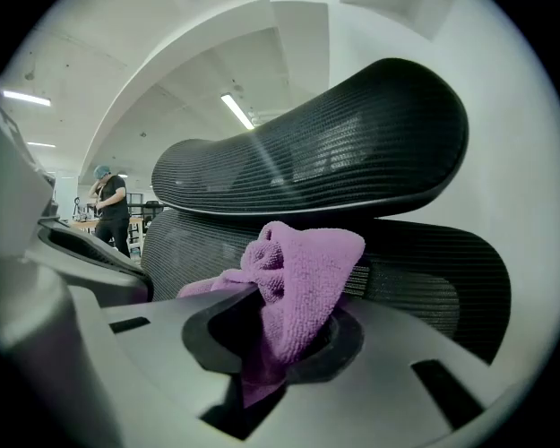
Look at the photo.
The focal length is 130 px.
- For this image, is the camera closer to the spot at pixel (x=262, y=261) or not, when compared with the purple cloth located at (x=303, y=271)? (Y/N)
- N.
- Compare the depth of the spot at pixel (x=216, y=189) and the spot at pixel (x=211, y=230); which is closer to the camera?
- The spot at pixel (x=216, y=189).
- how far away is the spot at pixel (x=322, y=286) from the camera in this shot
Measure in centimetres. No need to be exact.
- 6 cm.
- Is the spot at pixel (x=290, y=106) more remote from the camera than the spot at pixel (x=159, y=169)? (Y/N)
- Y.
